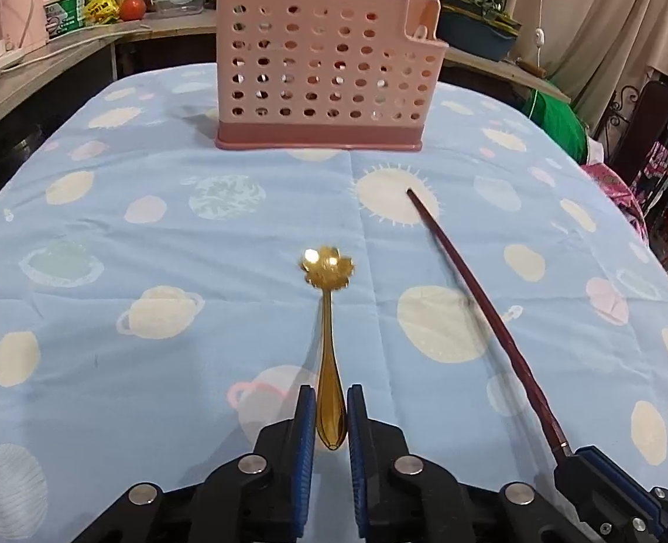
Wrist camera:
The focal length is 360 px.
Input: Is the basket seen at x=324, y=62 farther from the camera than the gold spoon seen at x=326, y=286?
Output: yes
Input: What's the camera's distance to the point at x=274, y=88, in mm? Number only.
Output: 248
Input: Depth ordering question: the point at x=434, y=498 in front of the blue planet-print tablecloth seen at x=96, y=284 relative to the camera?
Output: yes
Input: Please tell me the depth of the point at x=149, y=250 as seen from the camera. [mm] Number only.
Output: 190
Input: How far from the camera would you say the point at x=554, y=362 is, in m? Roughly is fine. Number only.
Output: 0.17
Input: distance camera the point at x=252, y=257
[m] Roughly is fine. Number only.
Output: 0.20
